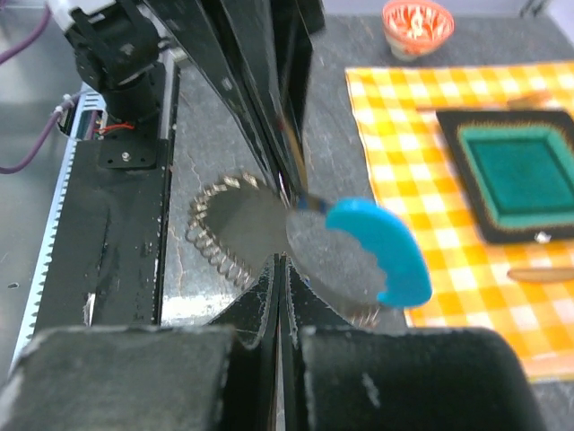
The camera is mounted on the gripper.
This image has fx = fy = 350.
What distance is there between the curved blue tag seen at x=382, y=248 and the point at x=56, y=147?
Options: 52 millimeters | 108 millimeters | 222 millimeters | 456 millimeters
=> 456 millimeters
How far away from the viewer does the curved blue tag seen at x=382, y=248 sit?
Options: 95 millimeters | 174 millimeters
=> 174 millimeters
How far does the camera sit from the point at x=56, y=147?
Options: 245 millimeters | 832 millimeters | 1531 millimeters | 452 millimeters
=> 452 millimeters
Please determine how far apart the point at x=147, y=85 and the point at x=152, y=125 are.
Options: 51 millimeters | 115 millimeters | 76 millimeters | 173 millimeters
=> 51 millimeters
